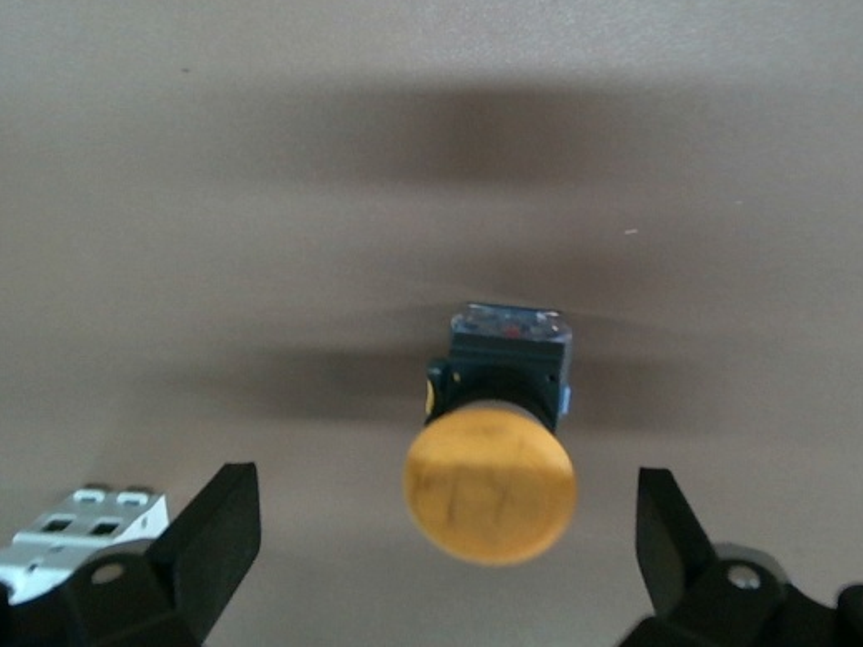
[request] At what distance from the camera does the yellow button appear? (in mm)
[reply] Depth: 138 mm.
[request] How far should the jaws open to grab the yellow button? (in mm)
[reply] roughly 37 mm
